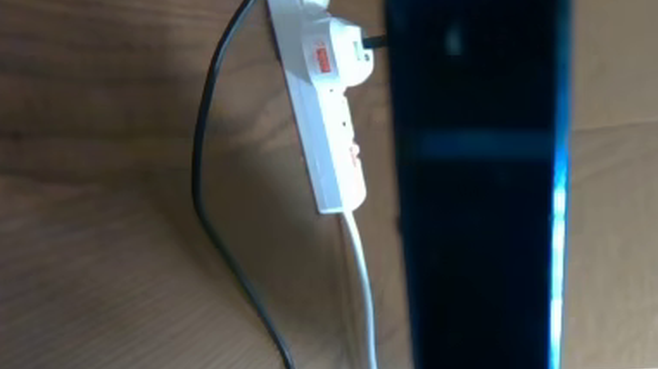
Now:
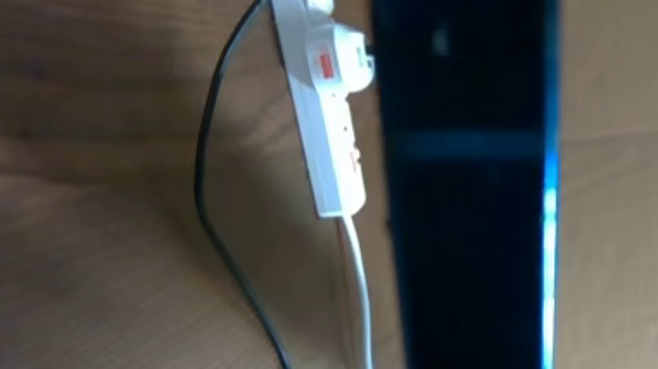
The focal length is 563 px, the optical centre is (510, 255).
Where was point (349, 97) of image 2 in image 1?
[347, 92]
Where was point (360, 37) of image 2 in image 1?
[356, 30]
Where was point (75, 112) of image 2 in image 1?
[67, 111]
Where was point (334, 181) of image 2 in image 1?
[334, 177]
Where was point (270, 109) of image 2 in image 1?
[267, 105]
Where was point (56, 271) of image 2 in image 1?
[51, 272]
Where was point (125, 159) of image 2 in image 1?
[119, 158]
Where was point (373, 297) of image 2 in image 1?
[376, 293]
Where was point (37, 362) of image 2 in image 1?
[34, 364]
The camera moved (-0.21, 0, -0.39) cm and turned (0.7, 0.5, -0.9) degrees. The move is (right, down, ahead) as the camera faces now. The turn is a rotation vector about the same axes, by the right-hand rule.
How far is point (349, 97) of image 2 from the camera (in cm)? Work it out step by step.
Match in image 1: (347, 92)
Lens distortion: small
Without the rotation = (347, 92) rotated by (-0.7, -0.5, 0.9) degrees = (345, 96)
Shift in x = 345 − 349 = -4 px, too small to triangulate
Depth by eye ≈ 56.0 cm
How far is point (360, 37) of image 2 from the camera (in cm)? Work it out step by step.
Match in image 1: (356, 30)
Lens distortion: small
Without the rotation = (356, 30) rotated by (-0.7, -0.5, 0.9) degrees = (355, 35)
Shift in x = 355 − 360 = -5 px, too small to triangulate
Depth by eye ≈ 44.1 cm
